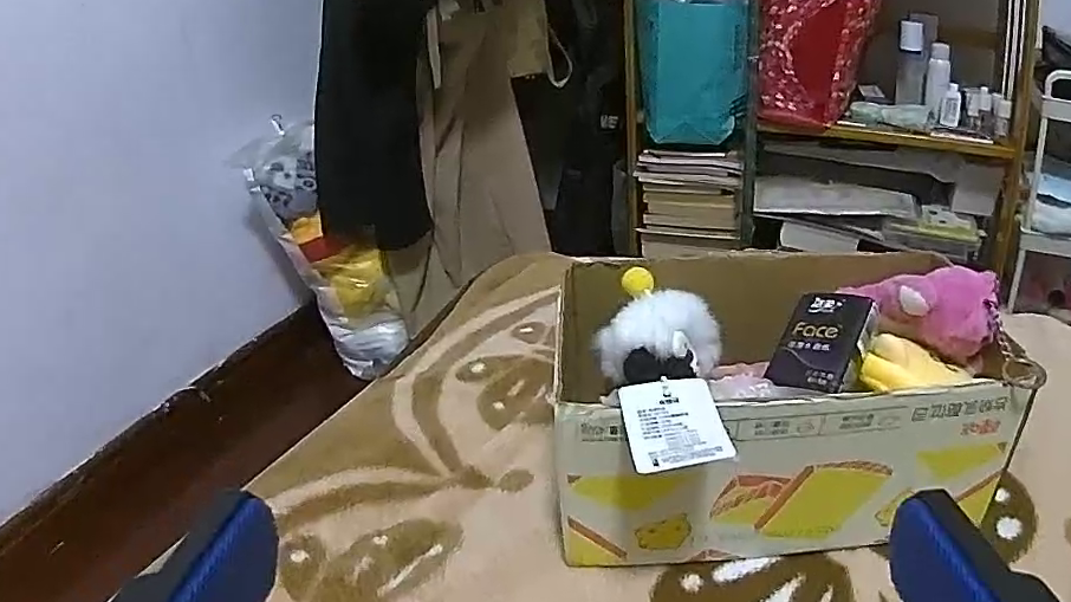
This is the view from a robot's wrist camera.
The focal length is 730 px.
Quick check: is the paper tag narrow enough for fingers that open to 9.8 cm?
1) No
2) Yes
Answer:
2) Yes
Taking the pink plush as the fixed target, in which direction, right or left, must the paper tag travel within the frame?
1) left
2) right
Answer:
2) right
Right or left? Which way must the cardboard box at pixel column 820, row 472 be moved for it to appear horizontally centred in the photo?
1) left
2) right
Answer:
1) left
Toward the pink plush, does the paper tag need to move up or down in the image?
1) up
2) down
Answer:
1) up
